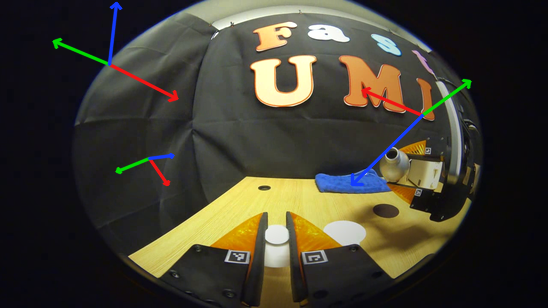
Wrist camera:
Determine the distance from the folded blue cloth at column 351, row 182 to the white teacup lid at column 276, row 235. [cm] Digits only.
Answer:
54.9
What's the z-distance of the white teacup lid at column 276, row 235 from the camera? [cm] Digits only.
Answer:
9.8
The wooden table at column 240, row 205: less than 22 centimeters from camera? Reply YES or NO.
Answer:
NO
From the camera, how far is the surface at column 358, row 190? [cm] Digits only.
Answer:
46.1
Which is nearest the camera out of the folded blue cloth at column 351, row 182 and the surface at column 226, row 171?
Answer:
folded blue cloth at column 351, row 182
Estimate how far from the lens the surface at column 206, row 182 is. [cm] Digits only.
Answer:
69.4
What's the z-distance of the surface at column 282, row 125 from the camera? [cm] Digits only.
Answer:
62.6
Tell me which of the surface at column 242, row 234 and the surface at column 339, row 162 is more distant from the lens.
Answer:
surface at column 339, row 162
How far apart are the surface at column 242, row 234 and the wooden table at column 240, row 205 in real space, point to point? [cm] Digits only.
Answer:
36.4
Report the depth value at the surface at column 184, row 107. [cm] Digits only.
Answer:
52.4
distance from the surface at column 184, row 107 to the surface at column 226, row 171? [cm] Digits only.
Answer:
44.9
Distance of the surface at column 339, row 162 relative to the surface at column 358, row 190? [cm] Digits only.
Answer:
21.1
